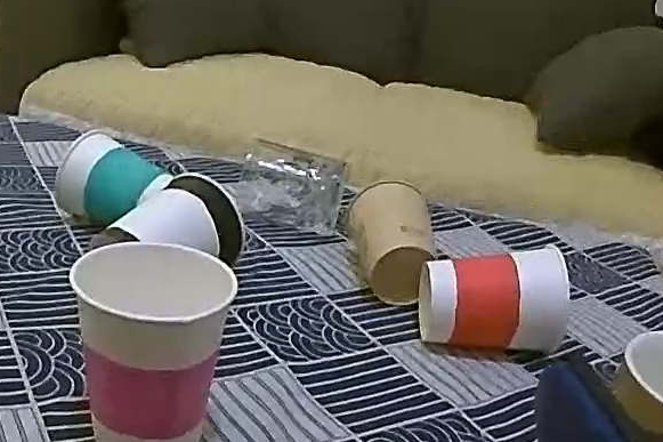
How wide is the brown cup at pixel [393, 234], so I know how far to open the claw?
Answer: Approx. 56 millimetres
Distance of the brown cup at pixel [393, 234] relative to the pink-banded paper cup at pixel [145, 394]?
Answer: Approx. 258 millimetres
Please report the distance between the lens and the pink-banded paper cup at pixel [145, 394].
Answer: Approx. 294 millimetres
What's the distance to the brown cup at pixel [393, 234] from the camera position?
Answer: Approx. 498 millimetres
